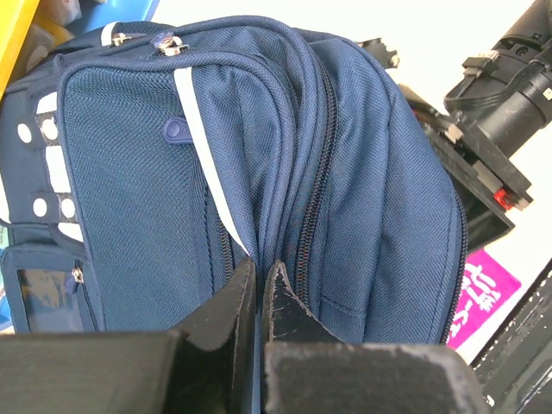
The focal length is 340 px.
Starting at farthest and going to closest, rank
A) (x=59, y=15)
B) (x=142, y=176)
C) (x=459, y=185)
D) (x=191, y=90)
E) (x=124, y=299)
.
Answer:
1. (x=59, y=15)
2. (x=459, y=185)
3. (x=124, y=299)
4. (x=142, y=176)
5. (x=191, y=90)

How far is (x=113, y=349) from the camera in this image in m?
0.031

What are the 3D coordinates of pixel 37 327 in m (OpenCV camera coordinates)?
(-0.197, 0.095, 0.268)

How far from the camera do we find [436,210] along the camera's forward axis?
0.467 feet

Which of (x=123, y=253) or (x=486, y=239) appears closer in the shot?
(x=123, y=253)

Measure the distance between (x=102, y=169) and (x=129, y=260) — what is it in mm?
49

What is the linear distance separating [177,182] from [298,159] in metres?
0.062

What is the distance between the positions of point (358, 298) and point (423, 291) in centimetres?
2.7

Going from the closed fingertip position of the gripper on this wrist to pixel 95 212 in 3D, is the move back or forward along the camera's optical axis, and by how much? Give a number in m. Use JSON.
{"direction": "forward", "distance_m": 0.026}

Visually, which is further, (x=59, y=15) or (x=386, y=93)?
(x=59, y=15)

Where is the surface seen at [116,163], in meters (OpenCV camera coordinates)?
(-0.081, -0.023, 0.165)

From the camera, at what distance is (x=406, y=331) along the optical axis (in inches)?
5.72

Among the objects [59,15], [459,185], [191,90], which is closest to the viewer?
[191,90]

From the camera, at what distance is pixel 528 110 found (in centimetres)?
19.7

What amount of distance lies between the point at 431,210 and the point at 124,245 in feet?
0.500

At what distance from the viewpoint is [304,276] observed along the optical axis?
0.145 metres

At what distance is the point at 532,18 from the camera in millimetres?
196

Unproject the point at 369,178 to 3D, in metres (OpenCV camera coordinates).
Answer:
(0.038, -0.013, 0.144)

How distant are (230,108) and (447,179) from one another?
3.84 inches

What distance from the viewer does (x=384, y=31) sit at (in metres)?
0.348

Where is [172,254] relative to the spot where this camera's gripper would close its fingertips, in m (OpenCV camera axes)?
(-0.047, -0.002, 0.021)

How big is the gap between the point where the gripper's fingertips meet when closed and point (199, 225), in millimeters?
36

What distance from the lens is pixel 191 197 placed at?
158 millimetres

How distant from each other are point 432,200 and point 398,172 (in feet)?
0.060

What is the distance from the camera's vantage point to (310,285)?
0.494 feet

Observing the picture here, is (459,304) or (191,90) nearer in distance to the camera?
(191,90)

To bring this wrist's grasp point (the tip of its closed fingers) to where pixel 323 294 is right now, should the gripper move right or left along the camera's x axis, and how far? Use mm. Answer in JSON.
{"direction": "right", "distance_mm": 27}
